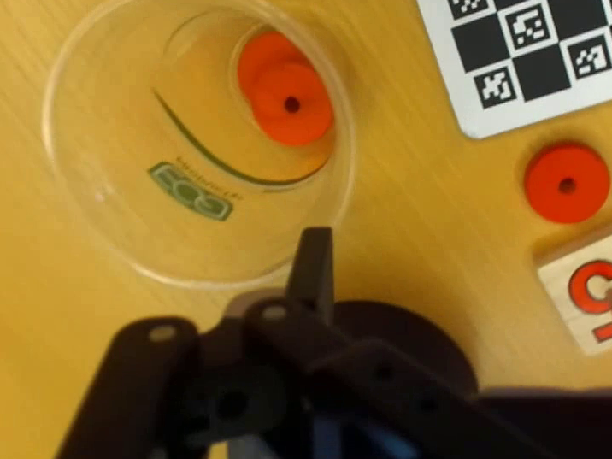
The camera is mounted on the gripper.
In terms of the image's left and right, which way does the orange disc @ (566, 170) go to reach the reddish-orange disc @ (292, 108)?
Left

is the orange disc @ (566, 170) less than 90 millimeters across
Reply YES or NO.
YES

